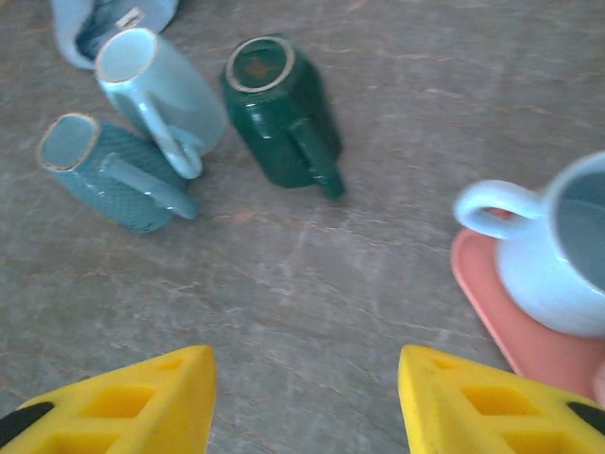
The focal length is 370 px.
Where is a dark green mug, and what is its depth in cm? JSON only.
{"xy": [278, 109], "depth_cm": 24.7}
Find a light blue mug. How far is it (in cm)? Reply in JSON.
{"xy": [551, 245], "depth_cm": 19.5}
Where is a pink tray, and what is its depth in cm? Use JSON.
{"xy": [563, 361], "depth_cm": 24.7}
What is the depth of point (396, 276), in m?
0.293
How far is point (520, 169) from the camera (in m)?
0.299
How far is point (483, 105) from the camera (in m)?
0.325
